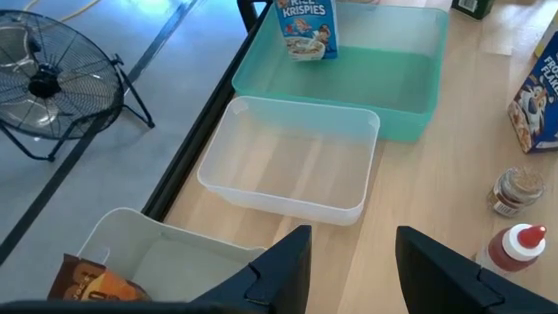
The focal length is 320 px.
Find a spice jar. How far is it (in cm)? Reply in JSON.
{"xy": [516, 191], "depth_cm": 32.2}
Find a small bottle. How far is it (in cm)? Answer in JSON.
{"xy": [514, 249], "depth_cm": 25.7}
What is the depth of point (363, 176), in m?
0.404
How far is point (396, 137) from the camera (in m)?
0.417
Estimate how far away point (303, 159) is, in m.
0.424
